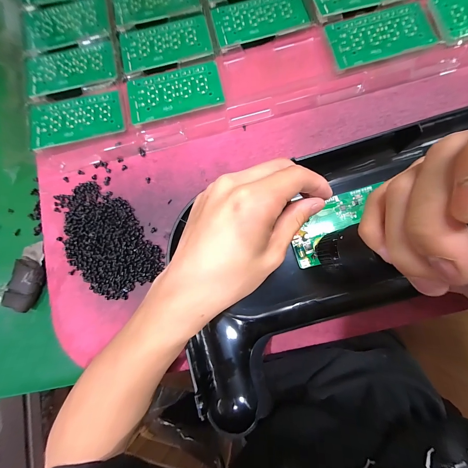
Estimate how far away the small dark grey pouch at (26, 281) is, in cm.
26.0
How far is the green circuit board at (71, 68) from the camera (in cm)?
28.7
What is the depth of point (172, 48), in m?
0.283
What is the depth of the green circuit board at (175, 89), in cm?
27.3
